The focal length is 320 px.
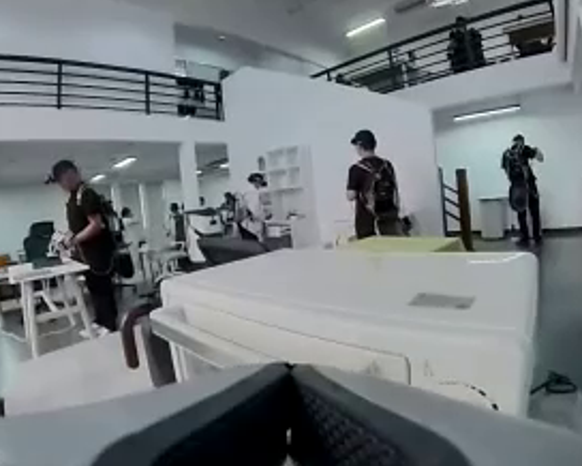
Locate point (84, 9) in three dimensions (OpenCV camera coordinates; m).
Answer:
(-3.374, -3.545, 3.986)

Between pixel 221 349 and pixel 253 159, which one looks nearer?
pixel 221 349

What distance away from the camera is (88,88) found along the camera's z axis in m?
4.212

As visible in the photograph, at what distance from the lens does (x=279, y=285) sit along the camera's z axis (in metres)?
0.349

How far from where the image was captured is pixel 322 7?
19.713 feet

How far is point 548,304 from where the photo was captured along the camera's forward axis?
2.323 meters

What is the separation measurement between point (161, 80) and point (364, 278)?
5876 millimetres

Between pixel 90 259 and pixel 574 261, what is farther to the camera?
pixel 574 261

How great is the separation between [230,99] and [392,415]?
5958 mm

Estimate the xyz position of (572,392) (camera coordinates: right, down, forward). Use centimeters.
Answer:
(46.2, 27.5, 41.0)

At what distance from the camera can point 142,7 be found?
182.17 inches

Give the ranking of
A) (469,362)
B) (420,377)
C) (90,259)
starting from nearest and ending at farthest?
1. (469,362)
2. (420,377)
3. (90,259)

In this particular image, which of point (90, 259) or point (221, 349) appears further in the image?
point (90, 259)

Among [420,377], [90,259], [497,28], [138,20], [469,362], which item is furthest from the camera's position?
[138,20]

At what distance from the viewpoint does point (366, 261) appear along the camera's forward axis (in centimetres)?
42.2

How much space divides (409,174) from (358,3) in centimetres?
470.3

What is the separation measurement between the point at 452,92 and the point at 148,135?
482.1cm

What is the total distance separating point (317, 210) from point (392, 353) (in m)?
4.345

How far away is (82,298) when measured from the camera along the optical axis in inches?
88.31

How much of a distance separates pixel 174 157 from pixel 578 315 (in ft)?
20.329

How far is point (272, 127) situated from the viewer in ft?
15.884

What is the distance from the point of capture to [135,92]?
4728 millimetres

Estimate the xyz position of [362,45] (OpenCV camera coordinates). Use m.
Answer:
(1.622, -4.202, 6.473)
